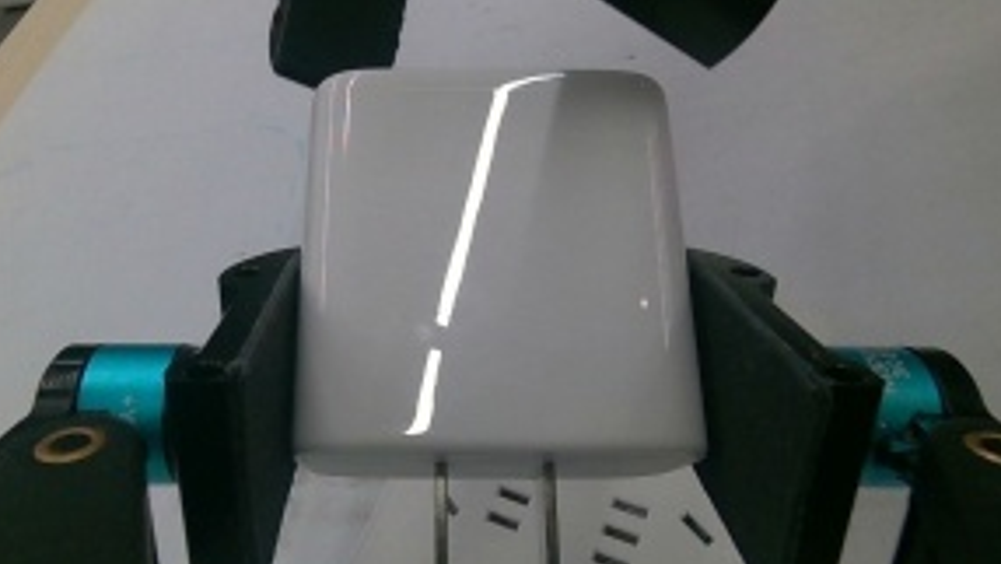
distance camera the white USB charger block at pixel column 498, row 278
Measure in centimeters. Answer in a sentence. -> From the lens, the white USB charger block at pixel column 498, row 278 is about 9.5 centimeters away.
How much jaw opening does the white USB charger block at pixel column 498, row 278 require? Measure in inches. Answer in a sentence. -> The physical width of the white USB charger block at pixel column 498, row 278 comes out to 1.9 inches.
